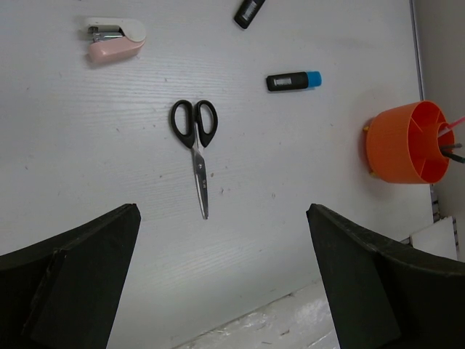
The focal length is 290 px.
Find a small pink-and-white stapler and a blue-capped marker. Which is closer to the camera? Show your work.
Small pink-and-white stapler: at (118, 36), depth ≈ 31.0 cm
Blue-capped marker: at (301, 80), depth ≈ 45.1 cm
Compare the depths: 31.0 < 45.1
Closer to the camera: small pink-and-white stapler
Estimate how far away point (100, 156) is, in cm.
31.8
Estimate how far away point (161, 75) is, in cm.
35.5
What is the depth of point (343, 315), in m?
0.106
